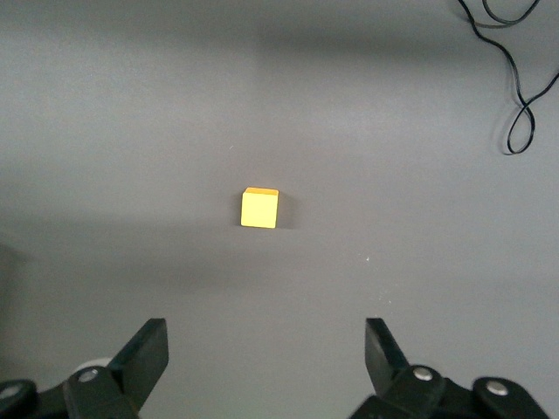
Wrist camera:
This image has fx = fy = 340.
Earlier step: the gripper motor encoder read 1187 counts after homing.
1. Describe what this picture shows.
A small yellow cube sits on a plain grey surface, with two black gripper fingers at the bottom edge and a looped black cable at the top right.
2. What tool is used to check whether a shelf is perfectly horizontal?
A spirit level
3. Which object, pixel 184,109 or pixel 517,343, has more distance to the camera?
Pixel 517,343.
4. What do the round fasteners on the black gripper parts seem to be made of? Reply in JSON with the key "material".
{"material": "metal"}
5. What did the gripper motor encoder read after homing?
It read 1187 counts.
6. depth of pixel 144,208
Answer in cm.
54.8 centimeters.
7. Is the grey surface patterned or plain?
It is plain, apart from soft shadows and a few tiny specks.
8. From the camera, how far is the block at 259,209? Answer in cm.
49.6 centimeters.
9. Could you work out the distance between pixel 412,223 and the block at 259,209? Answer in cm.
25.3 centimeters.
